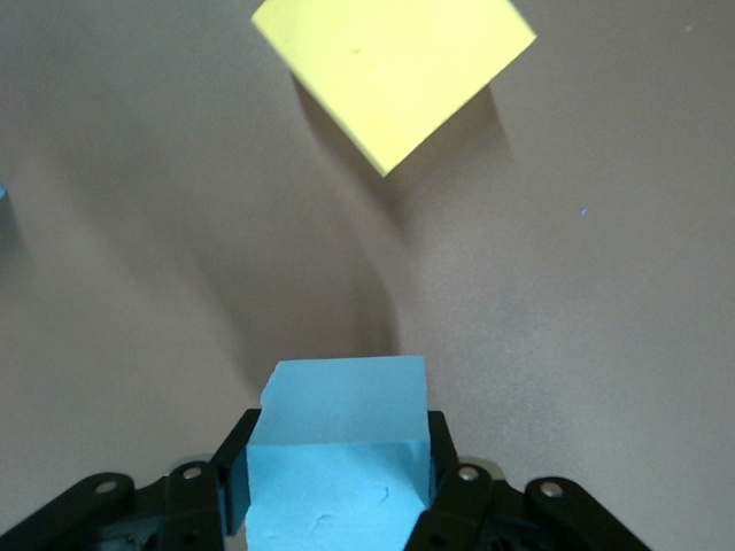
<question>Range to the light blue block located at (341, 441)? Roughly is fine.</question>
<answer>About 13 cm from the camera.</answer>
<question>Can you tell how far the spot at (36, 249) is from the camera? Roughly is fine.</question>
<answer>The depth is 21 cm.</answer>
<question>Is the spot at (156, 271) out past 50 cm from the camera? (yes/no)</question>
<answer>no</answer>
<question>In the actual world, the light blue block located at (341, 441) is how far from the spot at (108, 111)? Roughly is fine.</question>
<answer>Somewhere around 18 cm.</answer>
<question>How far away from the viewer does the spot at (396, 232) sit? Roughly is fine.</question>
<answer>Maybe 20 cm.</answer>
